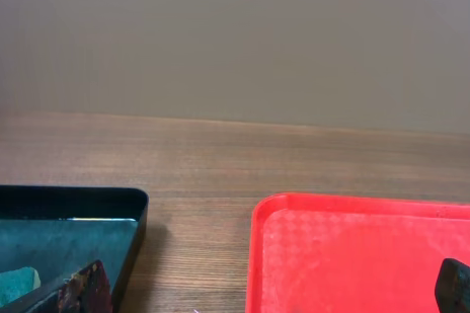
<question>The gripper needs to line up with the tray seen at 348,252; what side-to-side move does that take in cm?</question>
<answer>About 7.8 cm right, I think.</answer>
<question>What advance is still needed to bring the fingertips level with the tray seen at 348,252 in cm?</question>
<answer>19.4 cm forward.</answer>
